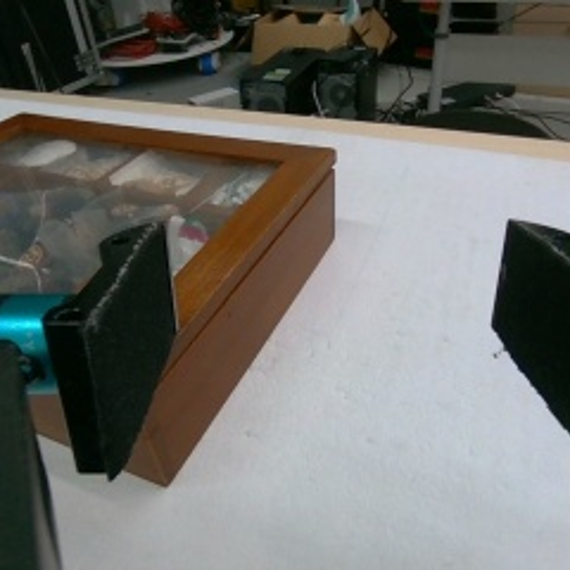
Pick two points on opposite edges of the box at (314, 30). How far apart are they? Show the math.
Real size ≈ 63.2 cm
Edge pixels: (255, 35), (385, 25)
Size in pixels = √((385 - 255)² + (35 - 25)²) = 130 px
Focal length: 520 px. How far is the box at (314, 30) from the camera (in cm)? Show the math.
Distance = focal length × real size / size in pixels = 520 × 63.2 / 130 = 252.8 cm
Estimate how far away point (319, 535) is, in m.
0.193
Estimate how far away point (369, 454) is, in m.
0.218
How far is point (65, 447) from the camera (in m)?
0.228
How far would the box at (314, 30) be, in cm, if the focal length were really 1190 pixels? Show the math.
Distance = focal length × real size / size in pixels = 1190 × 63.2 / 130 = 578.5 cm
